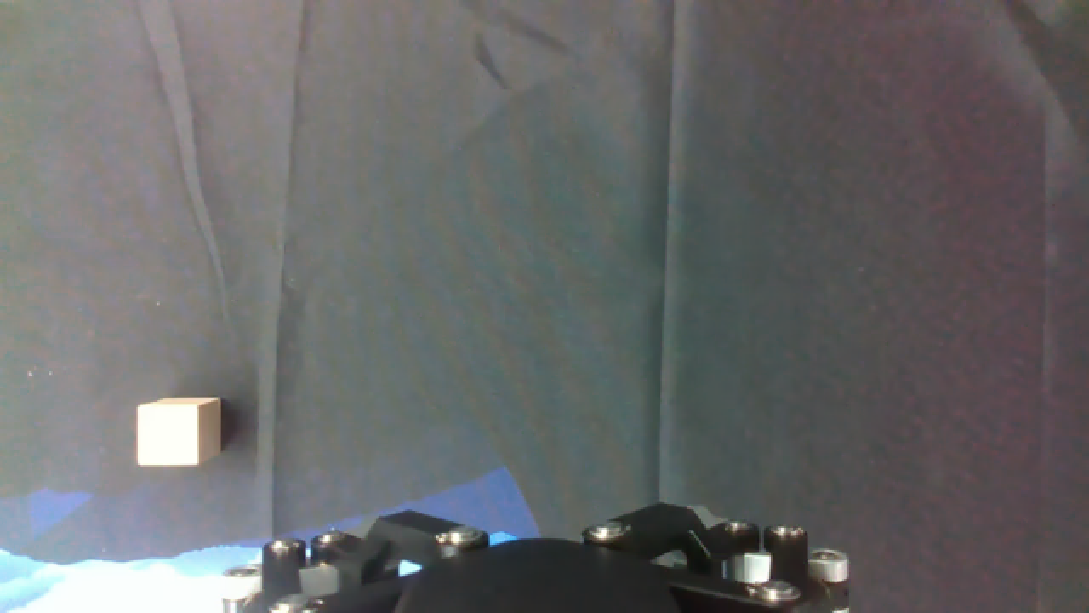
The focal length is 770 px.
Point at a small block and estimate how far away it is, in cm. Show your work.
Location: (176, 431)
Opposite edges: (178, 399), (178, 465)
Apparent size = 465 - 399 = 66 px
Real size: about 3.3 cm
Distance = focal length * real size / apparent size = 770 * 3.3 / 66 = 38.5 cm
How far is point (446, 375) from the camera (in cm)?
41.1
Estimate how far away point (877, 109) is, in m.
0.42
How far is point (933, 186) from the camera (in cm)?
41.6
